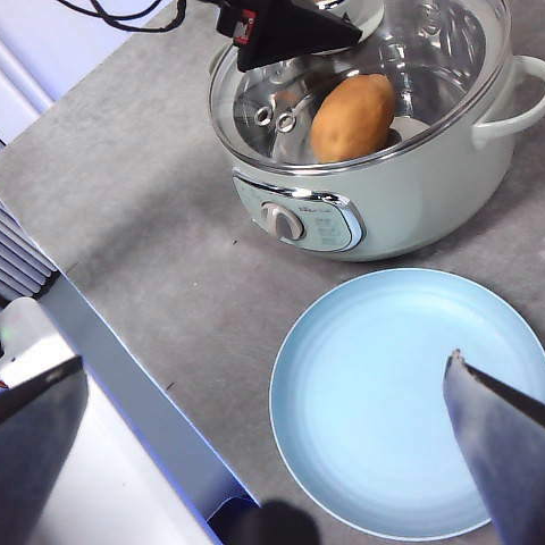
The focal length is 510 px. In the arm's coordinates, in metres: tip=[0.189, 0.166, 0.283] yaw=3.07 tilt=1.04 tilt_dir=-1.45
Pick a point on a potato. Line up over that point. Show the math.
Potato: at (351, 125)
Going straight down, the gripper lands at: (384, 543)
Gap right in the image: about 0.022 m, after correcting for the viewing angle (in raw pixels, the point is left of the landing spot)
Gap up in the image: about 0.287 m
Image right, in the arm's axes = (cos(yaw), sin(yaw)) = (cos(3.07), sin(3.07)) = (-0.997, 0.072)
Image up, in the arm's axes = (-sin(yaw), cos(yaw)) = (-0.072, -0.997)
Move = gap right * image right + gap up * image up = 0.022 * (-0.997, 0.072) + 0.287 * (-0.072, -0.997) = (-0.043, -0.285) m
Goal = tip + move = (0.189, 0.166) + (-0.043, -0.285) = (0.146, -0.119) m
Length of the move = sqrt((-0.043)^2 + (-0.285)^2) = 0.288 m
Lined up to begin with (within 0.02 m)? 0.288 >= 0.02, so no
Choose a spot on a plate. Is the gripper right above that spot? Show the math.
Plate: at (361, 422)
Going straight down, the gripper lands at: (384, 543)
Gap right in the image: about -0.007 m
Gap up in the image: about 0.081 m
Image right, in the arm's axes = (cos(yaw), sin(yaw)) = (cos(3.07), sin(3.07)) = (-0.997, 0.072)
Image up, in the arm's axes = (-sin(yaw), cos(yaw)) = (-0.072, -0.997)
Move = gap right * image right + gap up * image up = -0.007 * (-0.997, 0.072) + 0.081 * (-0.072, -0.997) = (0.001, -0.081) m
Goal = tip + move = (0.189, 0.166) + (0.001, -0.081) = (0.190, 0.085) m
Length of the move = sqrt(0.001^2 + (-0.081)^2) = 0.081 m
Lined up (within 0.02 m)? 0.081 >= 0.02, so no
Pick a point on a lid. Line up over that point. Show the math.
Lid: at (438, 50)
Going straight down, the gripper lands at: (384, 543)
Gap right in the image: about 0.106 m
Gap up in the image: about 0.374 m
Image right, in the arm's axes = (cos(yaw), sin(yaw)) = (cos(3.07), sin(3.07)) = (-0.997, 0.072)
Image up, in the arm's axes = (-sin(yaw), cos(yaw)) = (-0.072, -0.997)
Move = gap right * image right + gap up * image up = 0.106 * (-0.997, 0.072) + 0.374 * (-0.072, -0.997) = (-0.133, -0.365) m
Goal = tip + move = (0.189, 0.166) + (-0.133, -0.365) = (0.056, -0.199) m
Length of the move = sqrt((-0.133)^2 + (-0.365)^2) = 0.388 m
Lined up to begin with (within 0.02 m)? 0.388 >= 0.02, so no
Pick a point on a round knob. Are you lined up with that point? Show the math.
Round knob: at (283, 224)
Going straight down, the gripper lands at: (384, 543)
Gap right in the image: about -0.044 m
Gap up in the image: about 0.215 m
Image right, in the arm's axes = (cos(yaw), sin(yaw)) = (cos(3.07), sin(3.07)) = (-0.997, 0.072)
Image up, in the arm's axes = (-sin(yaw), cos(yaw)) = (-0.072, -0.997)
Move = gap right * image right + gap up * image up = -0.044 * (-0.997, 0.072) + 0.215 * (-0.072, -0.997) = (0.028, -0.218) m
Goal = tip + move = (0.189, 0.166) + (0.028, -0.218) = (0.217, -0.052) m
Length of the move = sqrt(0.028^2 + (-0.218)^2) = 0.220 m
Lined up (within 0.02 m)? 0.220 >= 0.02, so no
